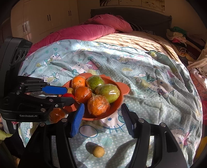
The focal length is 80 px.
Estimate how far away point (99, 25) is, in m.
0.619
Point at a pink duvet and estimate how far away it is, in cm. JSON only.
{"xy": [80, 32], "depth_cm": 48.6}
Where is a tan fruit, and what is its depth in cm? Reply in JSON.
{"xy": [97, 151], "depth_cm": 9.6}
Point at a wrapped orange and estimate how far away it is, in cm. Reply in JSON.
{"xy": [98, 105], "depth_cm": 12.5}
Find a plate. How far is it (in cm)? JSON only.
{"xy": [122, 90], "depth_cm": 17.3}
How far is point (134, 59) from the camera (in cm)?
31.0
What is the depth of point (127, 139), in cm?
11.6
